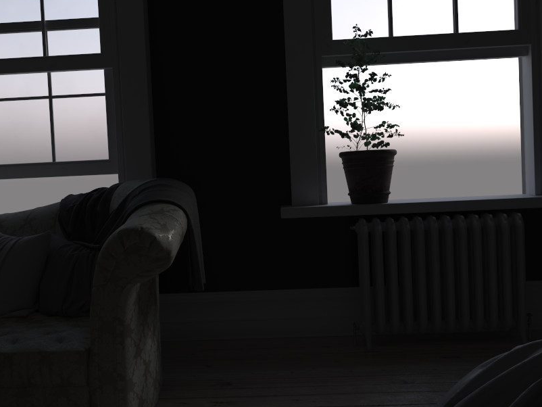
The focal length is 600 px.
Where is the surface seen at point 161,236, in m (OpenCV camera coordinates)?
(-0.46, 0.14, 2.50)

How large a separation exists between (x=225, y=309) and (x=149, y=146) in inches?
48.9

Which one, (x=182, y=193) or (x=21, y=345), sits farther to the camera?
(x=182, y=193)

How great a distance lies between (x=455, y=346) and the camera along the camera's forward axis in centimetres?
379

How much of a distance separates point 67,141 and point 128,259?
1.95 metres

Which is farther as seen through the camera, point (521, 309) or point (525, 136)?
point (525, 136)

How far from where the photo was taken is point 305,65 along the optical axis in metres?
3.96

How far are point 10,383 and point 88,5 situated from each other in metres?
2.59

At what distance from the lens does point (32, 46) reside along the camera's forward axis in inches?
159

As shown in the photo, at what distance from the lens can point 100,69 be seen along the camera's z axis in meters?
4.10

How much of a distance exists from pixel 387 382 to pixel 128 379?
4.62 feet

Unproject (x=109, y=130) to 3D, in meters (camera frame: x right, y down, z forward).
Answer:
(-1.11, -0.50, 4.09)

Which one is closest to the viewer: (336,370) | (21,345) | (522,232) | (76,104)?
(21,345)

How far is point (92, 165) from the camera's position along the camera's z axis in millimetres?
4109

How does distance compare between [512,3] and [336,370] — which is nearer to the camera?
[336,370]

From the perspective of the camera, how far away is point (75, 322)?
115 inches

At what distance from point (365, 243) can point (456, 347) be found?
864mm

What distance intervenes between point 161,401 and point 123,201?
1052 millimetres

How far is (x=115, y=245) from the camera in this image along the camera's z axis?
2.49m

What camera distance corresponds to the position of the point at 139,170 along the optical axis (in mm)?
4018

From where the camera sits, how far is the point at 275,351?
3.83 m

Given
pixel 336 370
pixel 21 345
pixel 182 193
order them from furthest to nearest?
pixel 336 370 → pixel 182 193 → pixel 21 345

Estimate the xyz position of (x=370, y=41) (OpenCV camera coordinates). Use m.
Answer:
(0.66, -1.07, 3.97)
